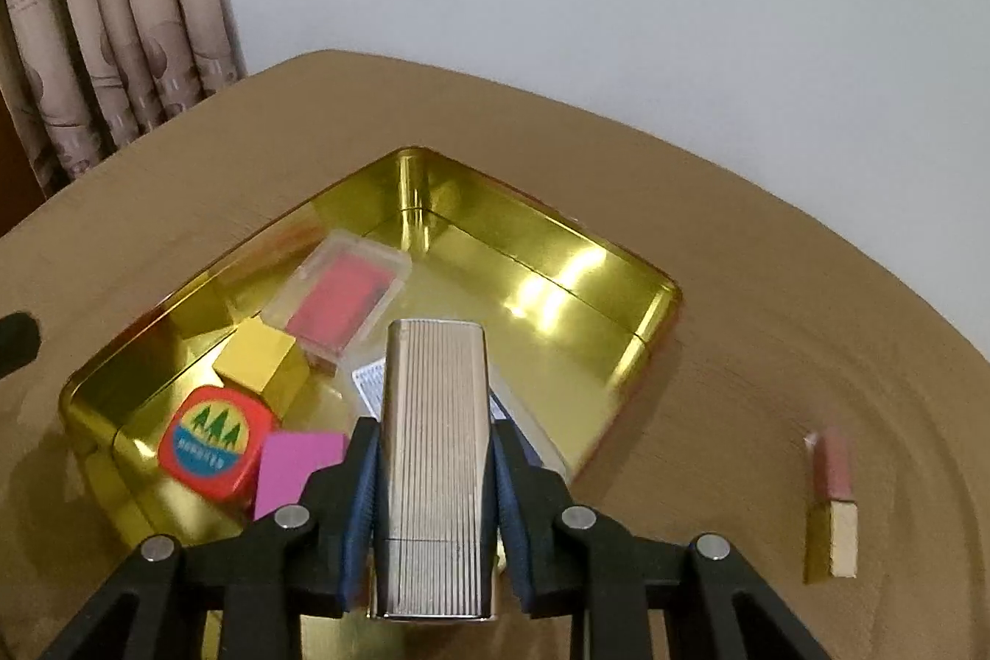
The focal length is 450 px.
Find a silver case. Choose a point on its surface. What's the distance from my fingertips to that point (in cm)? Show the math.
Where the fingertips would meet: pixel (442, 425), depth ≈ 12.9 cm
Silver case: pixel (434, 434), depth ≈ 10.5 cm
Ahead = object depth − fingertip depth = 10.5 − 12.9 = -2.4 cm
Right of the fingertips ≈ -0.2 cm
Down from the fingertips ≈ -0.5 cm
Distance = √(ahead² + right² + down²) = √((-2.4)² + (-0.2)² + (-0.5)²) = 2.5 cm
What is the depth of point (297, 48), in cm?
62.8
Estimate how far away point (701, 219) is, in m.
0.324
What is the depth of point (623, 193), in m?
0.344
